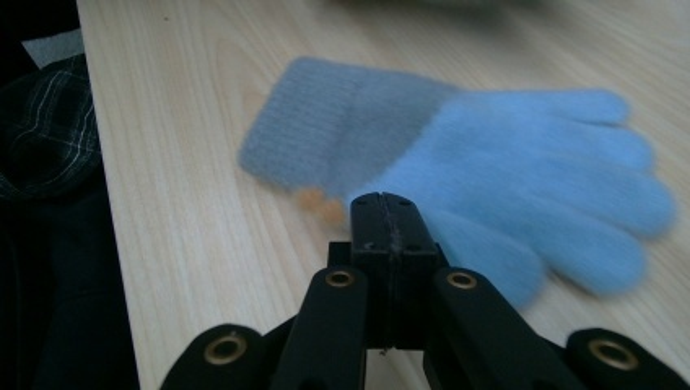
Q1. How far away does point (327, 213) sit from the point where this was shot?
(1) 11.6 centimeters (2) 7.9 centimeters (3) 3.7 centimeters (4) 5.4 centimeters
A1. 1

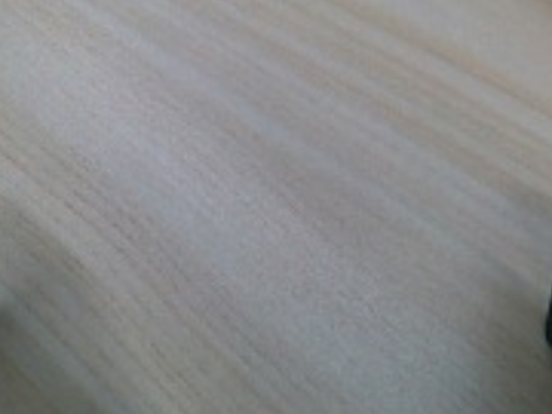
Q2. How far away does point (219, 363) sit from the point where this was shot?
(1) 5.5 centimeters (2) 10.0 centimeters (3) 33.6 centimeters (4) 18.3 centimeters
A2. 2

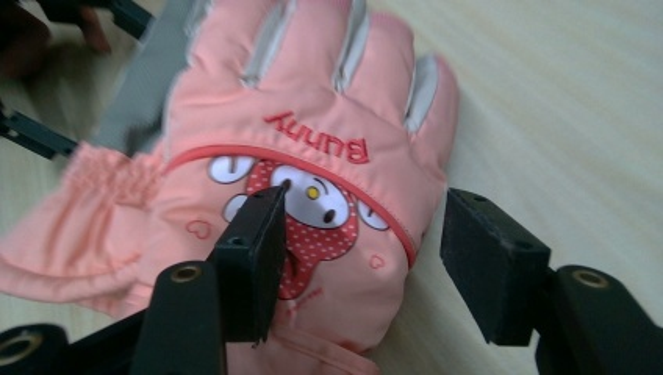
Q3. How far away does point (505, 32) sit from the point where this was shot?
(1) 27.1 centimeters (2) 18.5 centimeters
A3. 2

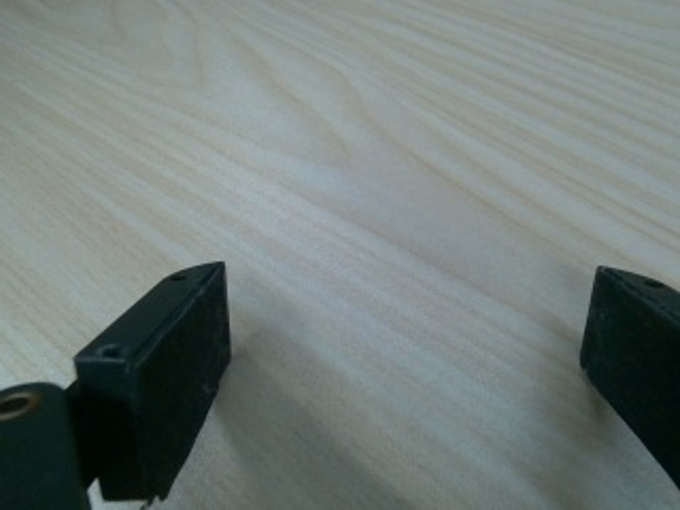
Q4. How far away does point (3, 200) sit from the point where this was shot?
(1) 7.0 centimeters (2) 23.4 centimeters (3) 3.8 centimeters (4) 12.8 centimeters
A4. 4

